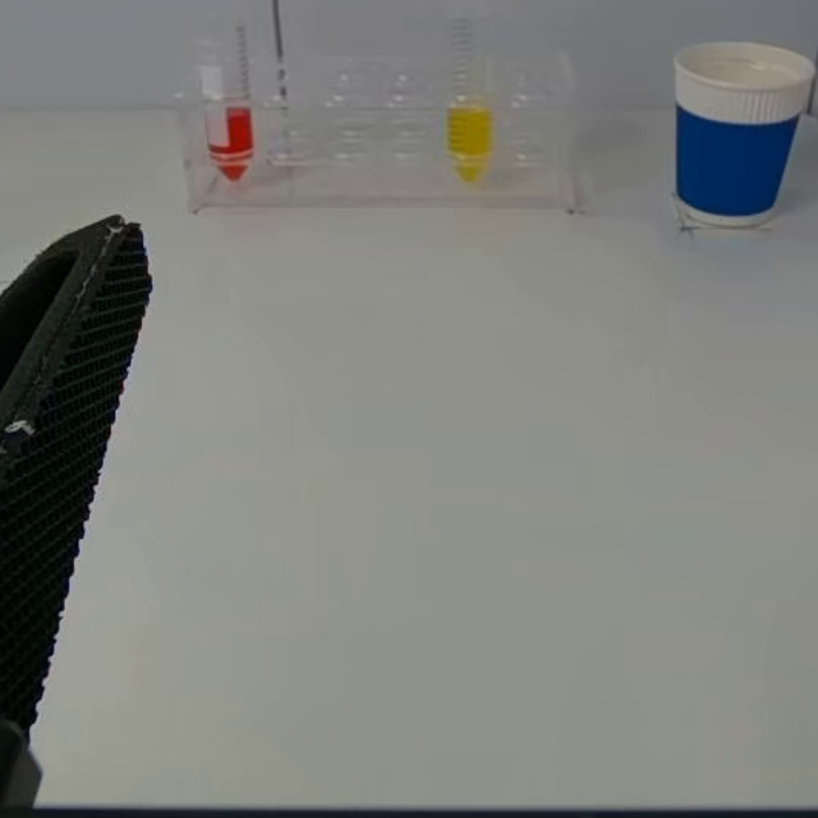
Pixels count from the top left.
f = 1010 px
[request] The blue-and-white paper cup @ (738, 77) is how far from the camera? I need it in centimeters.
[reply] It's roughly 59 centimeters from the lens.
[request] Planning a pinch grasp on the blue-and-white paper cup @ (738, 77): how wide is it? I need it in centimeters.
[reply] Looks like 6 centimeters.
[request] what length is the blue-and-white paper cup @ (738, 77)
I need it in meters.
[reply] Looks like 0.11 meters.
